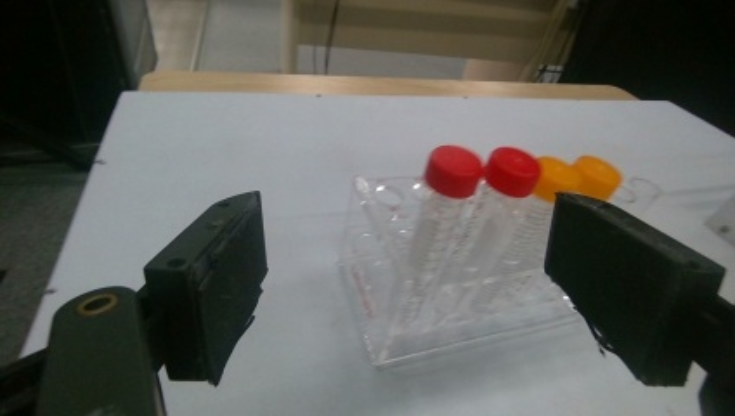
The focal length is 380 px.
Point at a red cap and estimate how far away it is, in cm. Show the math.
Pixel: (453, 174)
Opposite edges: (428, 161), (478, 181)
Span in pixels = sqrt((478 - 428)^2 + (181 - 161)^2) = 54 px
Actual span ≈ 2.0 cm
Distance = focal length * actual span / span in pixels = 380 * 2.0 / 54 = 14.1 cm
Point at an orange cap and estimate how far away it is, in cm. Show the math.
Pixel: (600, 177)
Opposite edges: (573, 167), (615, 188)
Span in pixels = sqrt((615 - 573)^2 + (188 - 167)^2) = 47 px
Actual span ≈ 1.9 cm
Distance = focal length * actual span / span in pixels = 380 * 1.9 / 47 = 15.4 cm
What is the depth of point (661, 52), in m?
1.14
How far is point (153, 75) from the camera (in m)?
0.46
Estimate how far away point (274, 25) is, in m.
2.66
